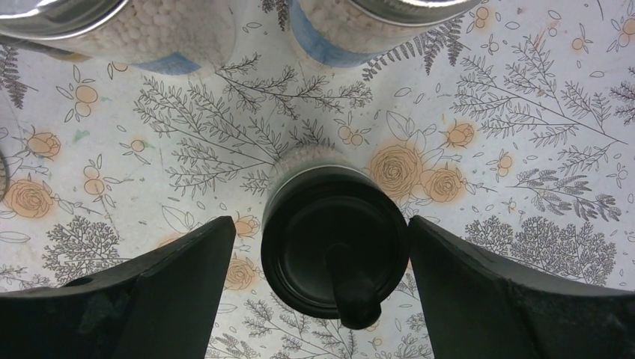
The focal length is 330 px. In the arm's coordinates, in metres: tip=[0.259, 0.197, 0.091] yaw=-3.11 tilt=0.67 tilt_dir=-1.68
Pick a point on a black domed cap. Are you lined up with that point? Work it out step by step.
Black domed cap: pixel (332, 212)
Spot straight below the gripper: (318, 222)
Offset right in the image ≈ 0.003 m
Offset up in the image ≈ 0.011 m
Image right, in the arm's axes = (cos(yaw), sin(yaw)) = (cos(-3.11), sin(-3.11)) = (-1.000, -0.032)
Image up, in the arm's axes = (-sin(yaw), cos(yaw)) = (0.032, -1.000)
Move = offset right × image right + offset up × image up = 0.003 × (-1.000, -0.032) + 0.011 × (0.032, -1.000) = (-0.003, -0.011) m
Target = tip + move = (0.259, 0.197) + (-0.003, -0.011) = (0.256, 0.186) m
Length of the move = √((-0.003)² + (-0.011)²) = 0.011 m
Lined up (within 0.02 m)? 0.011 < 0.02, so yes
